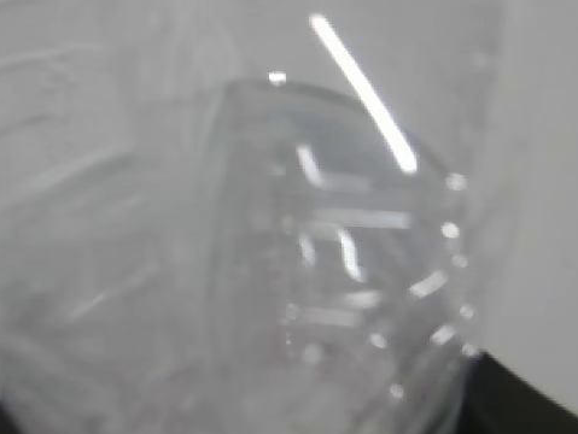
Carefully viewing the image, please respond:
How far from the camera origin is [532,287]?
30.0cm

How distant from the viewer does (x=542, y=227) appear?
301 millimetres

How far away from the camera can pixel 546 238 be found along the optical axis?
301 mm

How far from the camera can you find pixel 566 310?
0.966 ft

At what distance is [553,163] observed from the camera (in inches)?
11.94

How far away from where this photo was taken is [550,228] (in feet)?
0.986

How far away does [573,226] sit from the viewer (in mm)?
299
